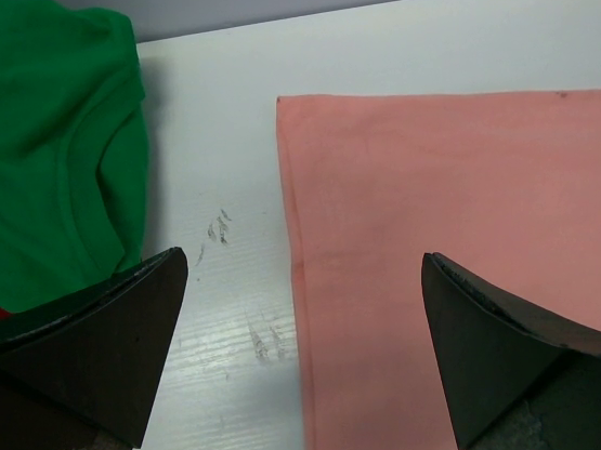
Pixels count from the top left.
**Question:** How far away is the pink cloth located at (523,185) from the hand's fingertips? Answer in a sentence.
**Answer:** That's about 235 mm.

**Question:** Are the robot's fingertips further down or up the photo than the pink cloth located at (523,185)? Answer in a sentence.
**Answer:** The robot's fingertips are further down in the photo.

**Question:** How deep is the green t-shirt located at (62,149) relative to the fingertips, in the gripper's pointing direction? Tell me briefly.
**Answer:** 105 mm from the fingertips.

